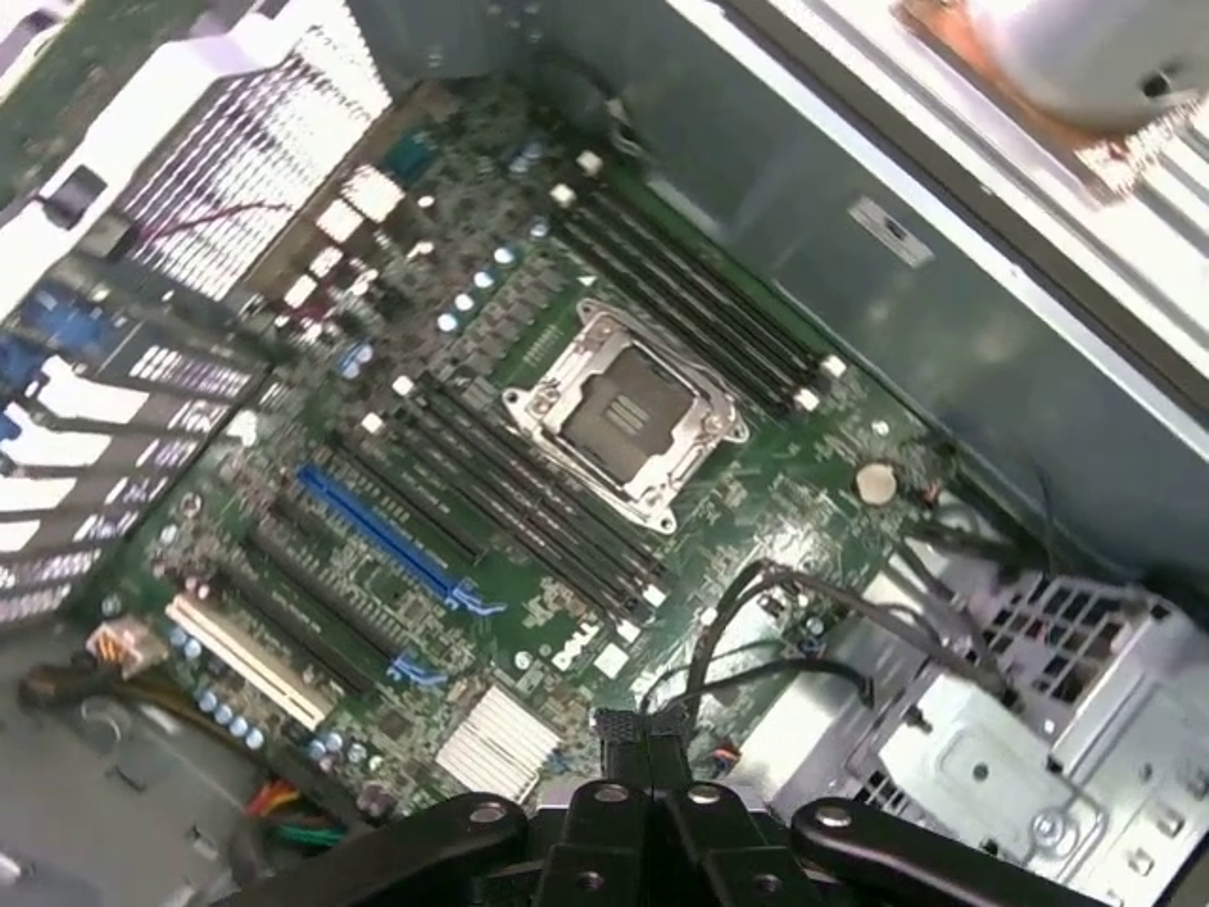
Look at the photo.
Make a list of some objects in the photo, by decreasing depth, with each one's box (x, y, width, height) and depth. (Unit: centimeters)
- black cable: [905, 522, 143, 51], 37.7 cm
- black cable: [895, 542, 61, 61], 37.5 cm
- black cable: [686, 559, 89, 168], 35.7 cm
- silver CPU socket: [502, 300, 246, 235], 35.5 cm
- green computer motherboard: [89, 83, 856, 728], 35.0 cm
- black cable: [661, 658, 214, 54], 34.9 cm
- black cable: [535, 43, 113, 118], 33.6 cm
- green computer motherboard: [0, 0, 210, 206], 30.5 cm
- black cable: [731, 569, 276, 128], 29.5 cm
- black cable: [17, 658, 104, 51], 28.2 cm

